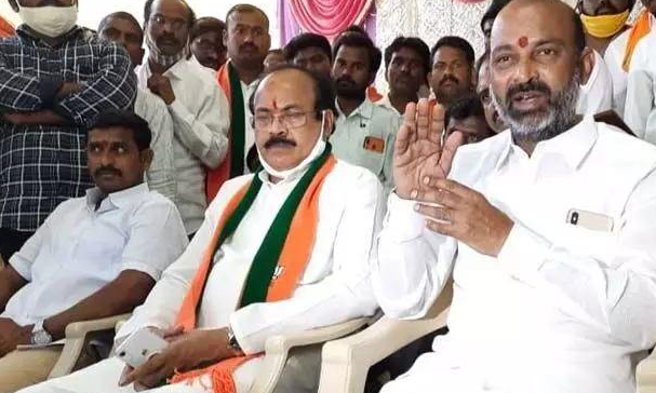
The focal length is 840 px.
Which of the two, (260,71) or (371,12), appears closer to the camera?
(260,71)

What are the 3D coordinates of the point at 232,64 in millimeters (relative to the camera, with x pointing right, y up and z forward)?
(-522, 730, 4704)

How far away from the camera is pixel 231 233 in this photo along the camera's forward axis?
2837mm

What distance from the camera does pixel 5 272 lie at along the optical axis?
3.34 meters

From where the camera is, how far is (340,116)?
4.31 metres

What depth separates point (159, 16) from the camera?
4.47 meters

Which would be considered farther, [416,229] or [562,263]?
[416,229]

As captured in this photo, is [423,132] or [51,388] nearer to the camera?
[423,132]

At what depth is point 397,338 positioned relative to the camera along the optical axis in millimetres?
2279

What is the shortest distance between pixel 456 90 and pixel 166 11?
1.57 metres

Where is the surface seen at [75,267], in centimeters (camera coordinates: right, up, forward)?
(-92, -26, 313)

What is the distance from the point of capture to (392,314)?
7.47 ft

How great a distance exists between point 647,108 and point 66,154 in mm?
2402

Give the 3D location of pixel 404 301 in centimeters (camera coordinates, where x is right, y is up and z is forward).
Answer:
(20, -28, 223)

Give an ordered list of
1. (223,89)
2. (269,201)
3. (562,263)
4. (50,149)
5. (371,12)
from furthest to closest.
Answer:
(371,12), (223,89), (50,149), (269,201), (562,263)

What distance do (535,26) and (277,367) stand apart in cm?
111

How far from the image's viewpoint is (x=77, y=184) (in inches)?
140

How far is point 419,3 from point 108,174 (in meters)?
4.84

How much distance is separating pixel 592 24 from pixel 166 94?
7.08ft

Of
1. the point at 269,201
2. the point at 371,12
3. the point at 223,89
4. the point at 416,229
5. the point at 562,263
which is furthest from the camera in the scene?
the point at 371,12

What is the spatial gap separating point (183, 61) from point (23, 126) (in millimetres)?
1167

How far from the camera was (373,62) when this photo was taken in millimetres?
4514

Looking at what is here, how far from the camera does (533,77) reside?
2086 mm
